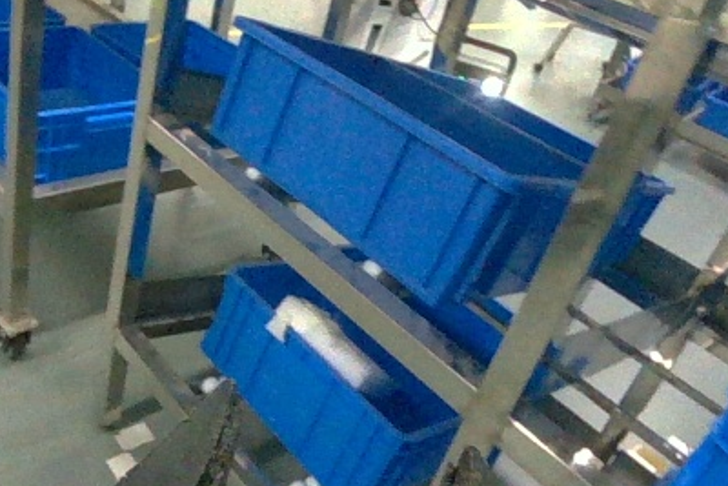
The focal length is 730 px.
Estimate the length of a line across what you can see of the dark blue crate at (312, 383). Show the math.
Real span ≈ 41.6 cm
Opposite edges: (222, 303), (420, 480)
Span in pixels = √((420 - 222)² + (480 - 303)²) = 266 px
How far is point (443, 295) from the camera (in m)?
0.806
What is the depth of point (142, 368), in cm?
122.2
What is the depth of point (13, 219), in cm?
132.9
